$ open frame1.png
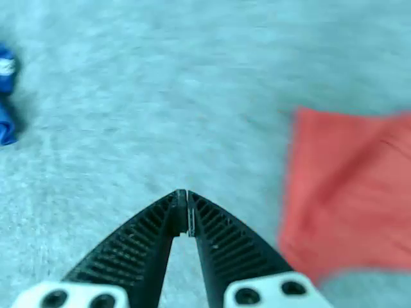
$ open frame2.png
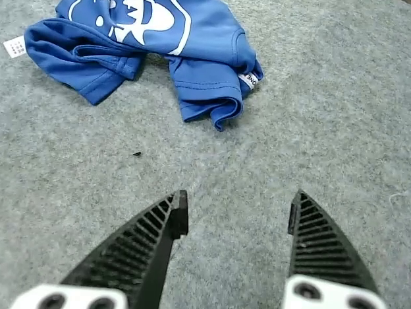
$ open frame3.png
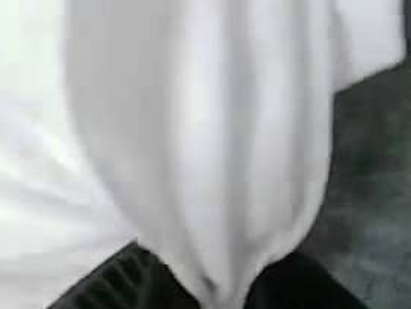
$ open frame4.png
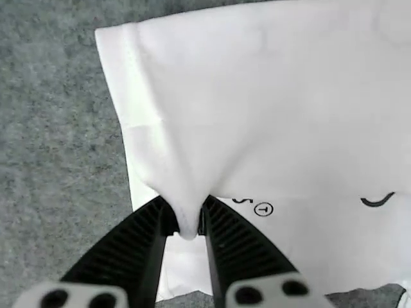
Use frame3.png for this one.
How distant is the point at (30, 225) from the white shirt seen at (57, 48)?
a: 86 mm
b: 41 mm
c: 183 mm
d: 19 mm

b: 41 mm

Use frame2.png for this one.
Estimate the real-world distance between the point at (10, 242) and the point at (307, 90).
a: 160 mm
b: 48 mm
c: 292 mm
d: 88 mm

c: 292 mm

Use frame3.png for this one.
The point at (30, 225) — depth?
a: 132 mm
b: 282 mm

a: 132 mm

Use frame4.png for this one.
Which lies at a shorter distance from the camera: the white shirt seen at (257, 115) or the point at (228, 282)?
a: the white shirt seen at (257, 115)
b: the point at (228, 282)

b: the point at (228, 282)

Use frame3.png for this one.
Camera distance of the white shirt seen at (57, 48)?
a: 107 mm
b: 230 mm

a: 107 mm

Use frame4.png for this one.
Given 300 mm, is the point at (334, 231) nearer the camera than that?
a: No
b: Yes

b: Yes

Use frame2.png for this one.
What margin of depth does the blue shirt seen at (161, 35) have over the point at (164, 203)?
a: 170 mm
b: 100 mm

a: 170 mm

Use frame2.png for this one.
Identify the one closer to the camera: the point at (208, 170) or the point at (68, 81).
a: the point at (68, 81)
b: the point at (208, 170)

b: the point at (208, 170)

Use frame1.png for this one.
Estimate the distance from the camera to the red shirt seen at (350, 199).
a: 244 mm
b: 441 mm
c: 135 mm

a: 244 mm

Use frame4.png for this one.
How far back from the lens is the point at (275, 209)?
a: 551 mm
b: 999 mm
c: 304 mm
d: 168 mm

d: 168 mm

